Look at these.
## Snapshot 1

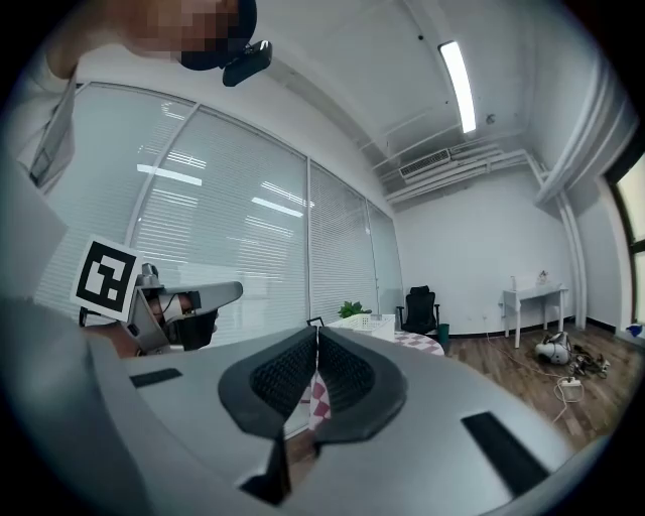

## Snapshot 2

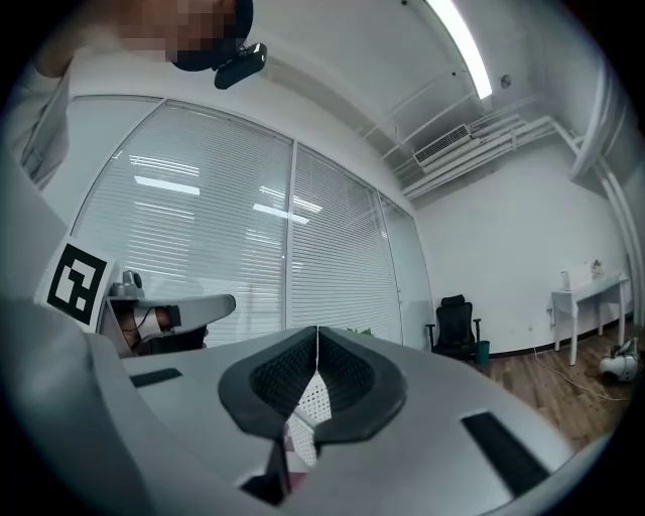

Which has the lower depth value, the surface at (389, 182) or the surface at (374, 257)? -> surface at (374, 257)
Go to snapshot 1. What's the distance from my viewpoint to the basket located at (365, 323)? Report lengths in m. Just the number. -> 0.94
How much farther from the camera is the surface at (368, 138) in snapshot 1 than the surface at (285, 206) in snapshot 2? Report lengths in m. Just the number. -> 1.38
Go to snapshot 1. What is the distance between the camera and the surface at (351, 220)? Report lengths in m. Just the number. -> 1.76
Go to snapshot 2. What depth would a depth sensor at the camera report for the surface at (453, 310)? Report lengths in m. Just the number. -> 1.70
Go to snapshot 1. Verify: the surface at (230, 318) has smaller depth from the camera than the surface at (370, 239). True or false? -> true
